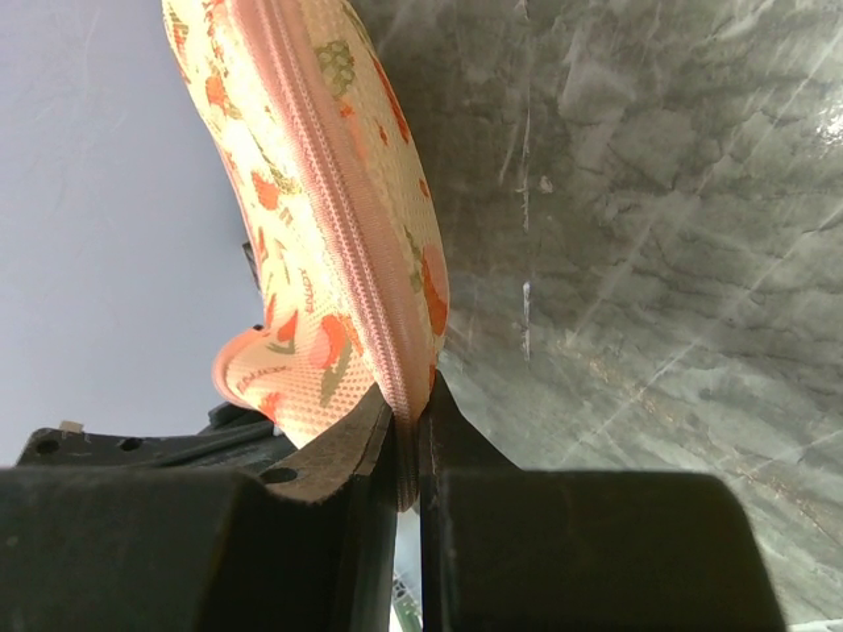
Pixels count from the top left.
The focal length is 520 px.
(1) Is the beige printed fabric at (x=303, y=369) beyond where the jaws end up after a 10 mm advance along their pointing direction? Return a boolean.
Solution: true
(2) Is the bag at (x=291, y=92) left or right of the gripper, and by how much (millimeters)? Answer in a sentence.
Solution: In the left-right direction, the bag at (x=291, y=92) is displaced from the claw by 21 mm left.
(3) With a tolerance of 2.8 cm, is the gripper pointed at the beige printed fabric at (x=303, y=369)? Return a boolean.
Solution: false
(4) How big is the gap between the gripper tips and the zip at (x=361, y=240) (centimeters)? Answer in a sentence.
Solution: The Euclidean distance from the gripper fingertips to the zip at (x=361, y=240) is 5.9 cm.
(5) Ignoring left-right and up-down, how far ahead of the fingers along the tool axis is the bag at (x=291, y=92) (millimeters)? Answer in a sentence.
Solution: In the gripper's forward direction, the gap from the tips to the bag at (x=291, y=92) measures 11 mm.
